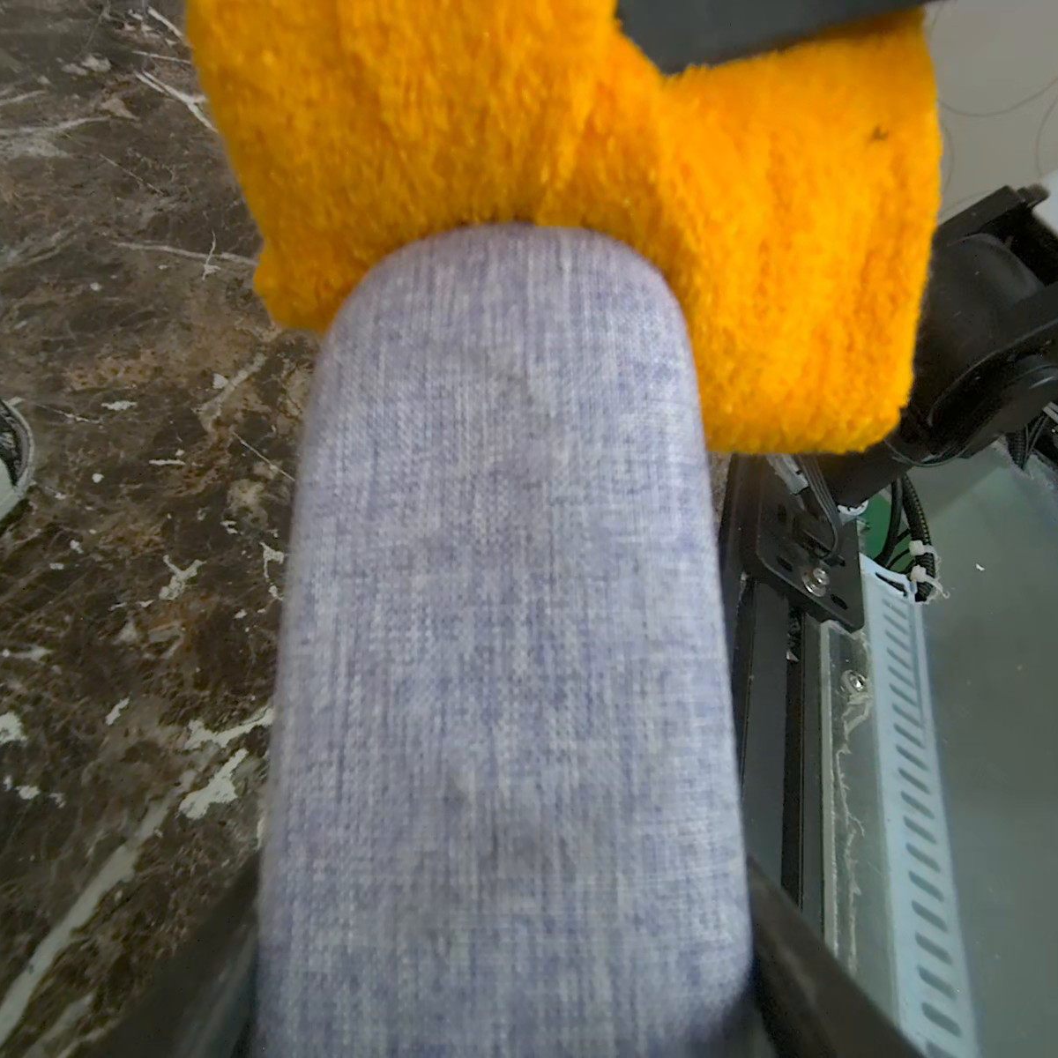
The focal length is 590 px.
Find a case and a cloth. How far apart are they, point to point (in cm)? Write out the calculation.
Case: at (502, 641), depth ≈ 7.3 cm
Cloth: at (575, 167), depth ≈ 8.4 cm
Difference across the image ≈ 6.2 cm
Depth difference = 8.4 − 7.3 = 1.1 cm
Total distance = √(difference across the image² + depth difference²) = √(6.2² + 1.1²) = 6.3 cm
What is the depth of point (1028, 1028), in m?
0.229
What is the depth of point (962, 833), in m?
0.267
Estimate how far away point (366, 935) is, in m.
0.067
